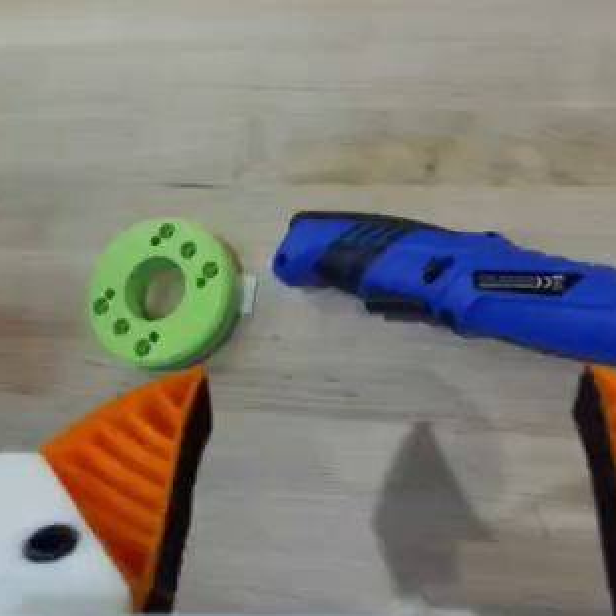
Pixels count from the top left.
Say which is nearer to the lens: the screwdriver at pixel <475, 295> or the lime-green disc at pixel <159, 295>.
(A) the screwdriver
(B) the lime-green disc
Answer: A
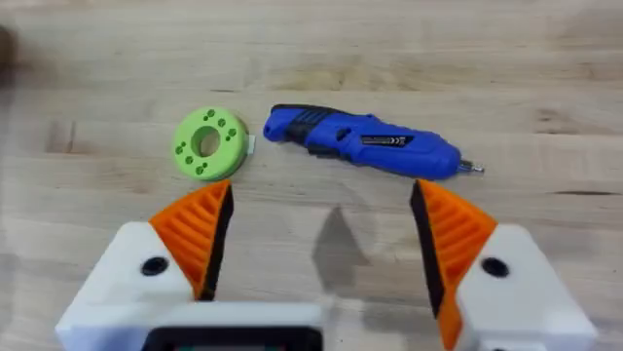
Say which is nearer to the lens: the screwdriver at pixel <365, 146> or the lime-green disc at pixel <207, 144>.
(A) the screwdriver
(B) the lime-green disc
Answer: A
